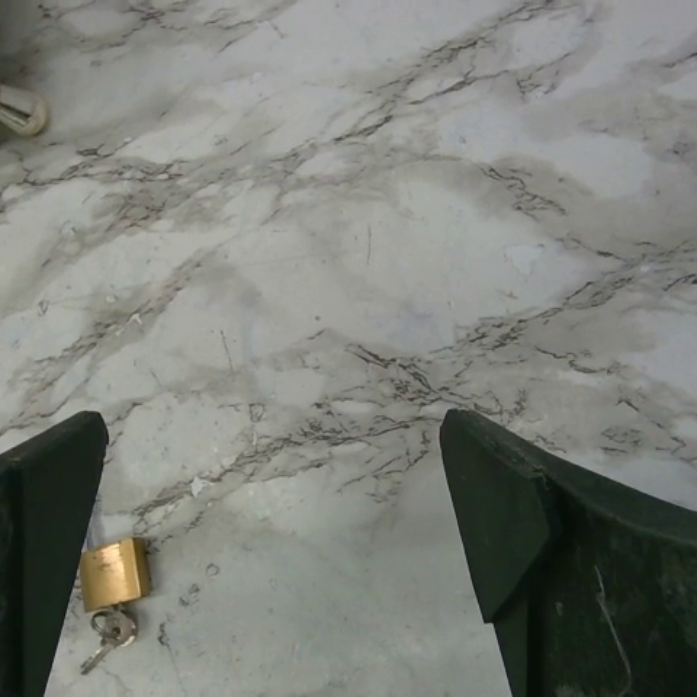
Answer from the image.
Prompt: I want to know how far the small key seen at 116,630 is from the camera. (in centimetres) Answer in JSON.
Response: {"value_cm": 24.9}

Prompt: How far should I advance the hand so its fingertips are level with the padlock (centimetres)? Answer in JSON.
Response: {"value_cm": 0.5}

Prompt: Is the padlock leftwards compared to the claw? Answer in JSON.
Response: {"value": true}

